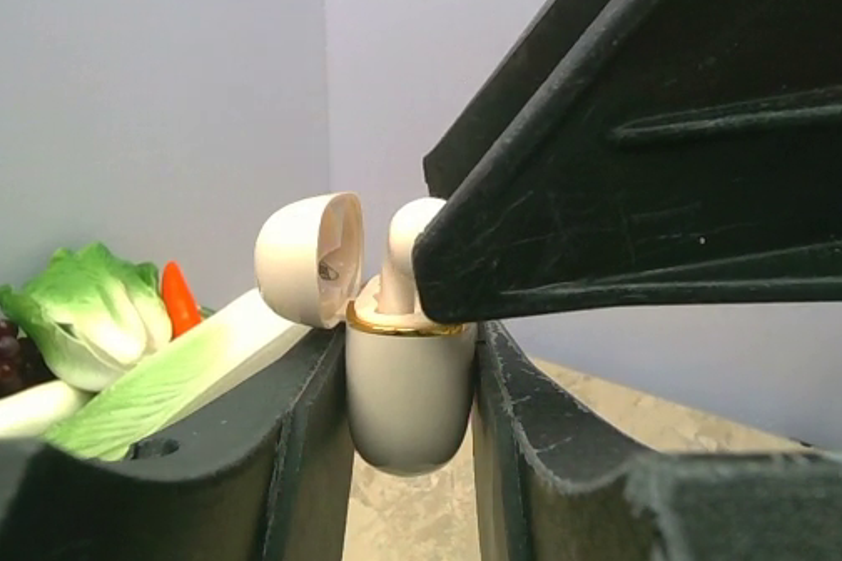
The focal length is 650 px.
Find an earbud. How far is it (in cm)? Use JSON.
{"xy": [398, 293], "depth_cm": 11.1}
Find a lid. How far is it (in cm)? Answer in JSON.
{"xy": [309, 246], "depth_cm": 10.5}
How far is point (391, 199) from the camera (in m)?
0.91
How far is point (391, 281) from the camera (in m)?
0.11
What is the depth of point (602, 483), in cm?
4.1
